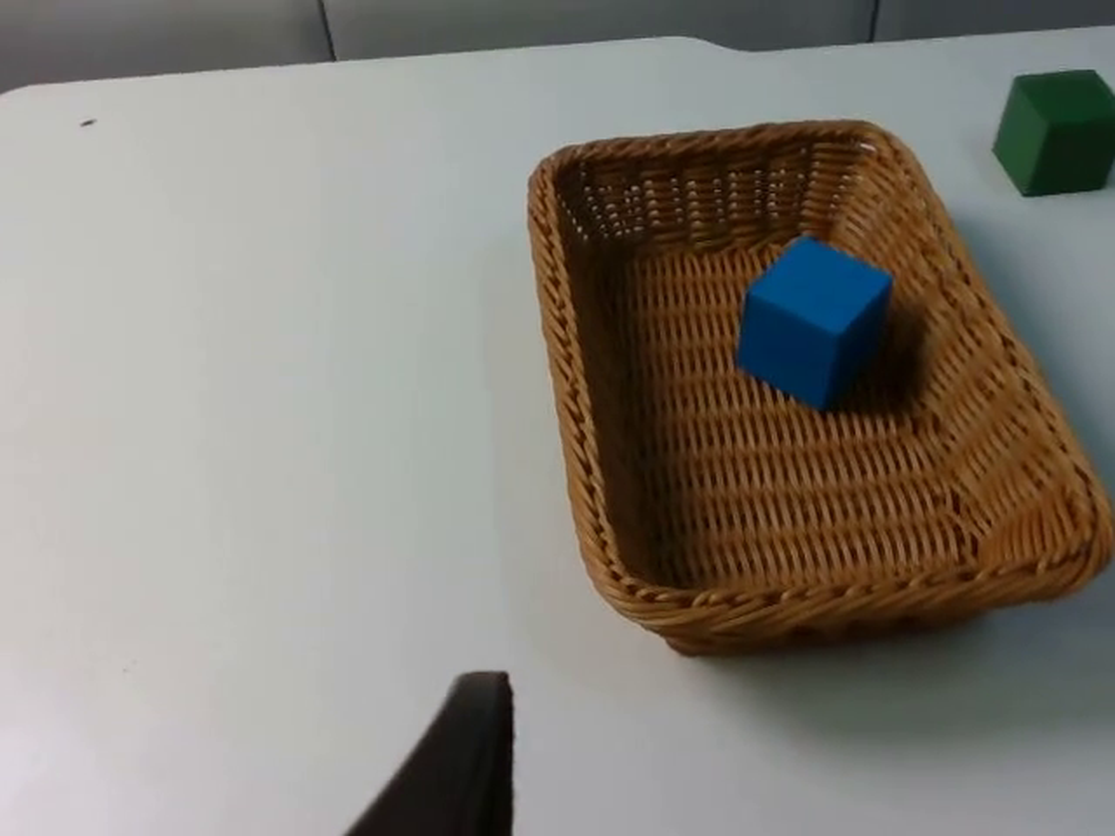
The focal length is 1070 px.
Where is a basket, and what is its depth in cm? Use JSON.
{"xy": [750, 521], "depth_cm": 47.5}
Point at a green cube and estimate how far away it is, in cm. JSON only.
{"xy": [1054, 143], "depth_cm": 60.9}
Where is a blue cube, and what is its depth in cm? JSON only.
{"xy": [814, 312], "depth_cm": 48.3}
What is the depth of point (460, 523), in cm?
49.3
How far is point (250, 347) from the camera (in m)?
0.575
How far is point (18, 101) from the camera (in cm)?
74.4
